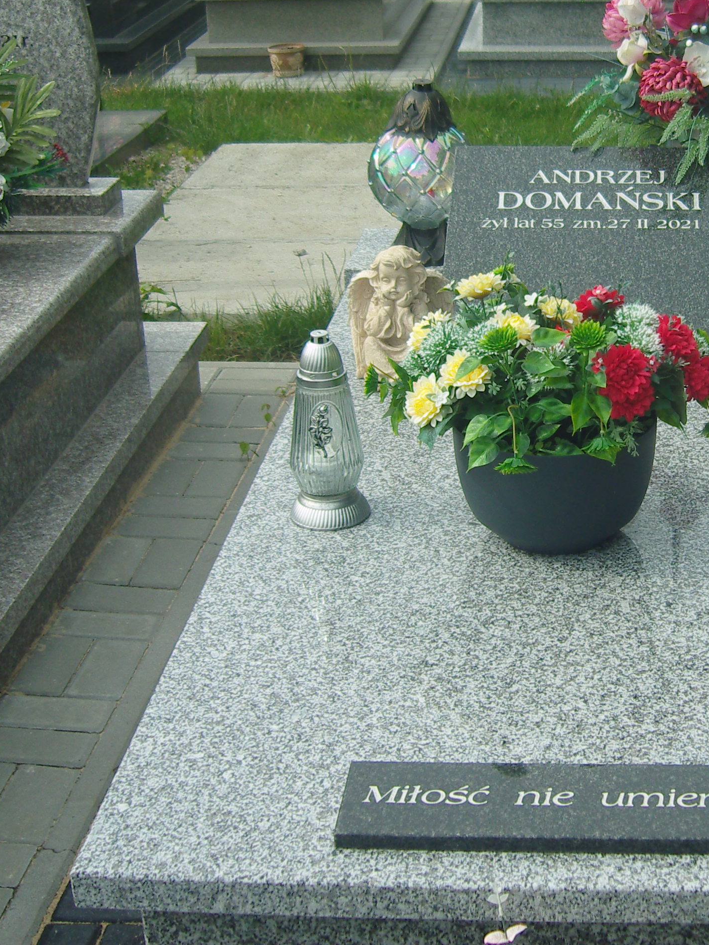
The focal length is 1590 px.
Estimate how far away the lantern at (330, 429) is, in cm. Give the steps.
Endpoints: (322, 330), (332, 530)
Physical size ≈ 29.8 cm
Size in pixels = √((332 − 322)² + (530 − 330)²) = 200 px
Distance from the camera = focal length × physical size / size in pixels = 1590 × 29.8 / 200 = 236.9 cm
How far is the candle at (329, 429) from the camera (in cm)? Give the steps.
Endpoints: (322, 329), (332, 529)
Physical size ≈ 29.9 cm
Size in pixels = √((332 − 322)² + (529 − 329)²) = 200 px
Distance from the camera = focal length × physical size / size in pixels = 1590 × 29.9 / 200 = 237.7 cm
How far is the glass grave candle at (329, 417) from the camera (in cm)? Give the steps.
Endpoints: (323, 329), (332, 529)
Physical size ≈ 29.8 cm
Size in pixels = √((332 − 323)² + (529 − 329)²) = 200 px
Distance from the camera = focal length × physical size / size in pixels = 1590 × 29.8 / 200 = 236.9 cm
